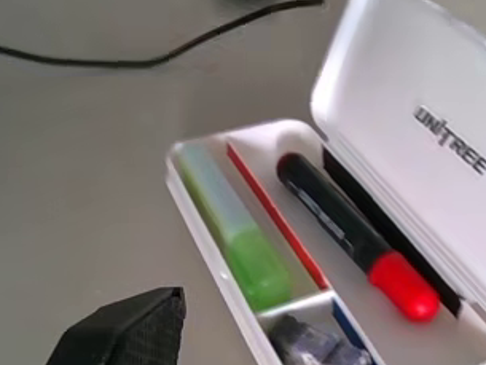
> Which way do you tap the green marker at (252, 259), right or left in this view, to close the gap between it and the red marker at (388, 270)?
right
> After mirroring the image left-to-right, would the red marker at (388, 270) sit to the left or right of the green marker at (252, 259)?
left
